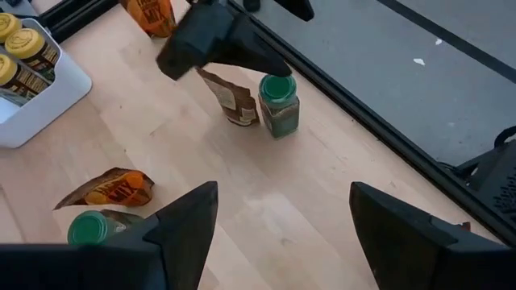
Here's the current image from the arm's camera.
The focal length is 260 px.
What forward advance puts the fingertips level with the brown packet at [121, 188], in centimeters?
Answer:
~20.6 centimeters
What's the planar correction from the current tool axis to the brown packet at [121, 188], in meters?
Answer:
Left 0.193 meters, down 0.118 meters
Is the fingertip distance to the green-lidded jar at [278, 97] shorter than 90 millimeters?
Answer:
No
